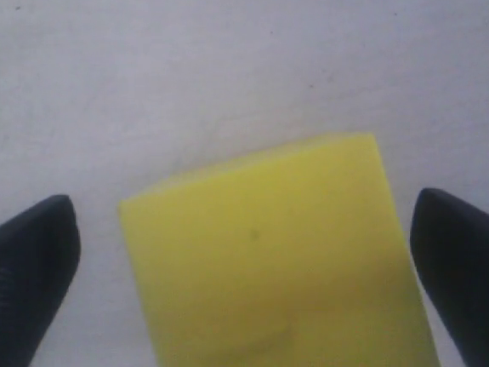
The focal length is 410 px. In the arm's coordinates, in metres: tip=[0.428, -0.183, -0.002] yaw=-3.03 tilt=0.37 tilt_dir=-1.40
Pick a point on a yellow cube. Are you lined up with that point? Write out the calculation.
Yellow cube: pixel (270, 258)
Going straight down, the gripper lands at: (239, 240)
Offset right in the image ≈ 0.006 m
Offset up in the image ≈ 0.002 m
Image right, in the arm's axes = (cos(yaw), sin(yaw)) = (cos(-3.03), sin(-3.03)) = (-0.994, -0.111)
Image up, in the arm's axes = (-sin(yaw), cos(yaw)) = (0.111, -0.994)
Move = offset right · image right + offset up · image up = 0.006 · (-0.994, -0.111) + 0.002 · (0.111, -0.994) = (-0.006, -0.003) m
Goal = tip + move = (0.428, -0.183) + (-0.006, -0.003) = (0.422, -0.186) m
Distance to move = √((-0.006)² + (-0.003)²) = 0.007 m
Lined up (within 0.02 m)? 0.007 < 0.02, so yes
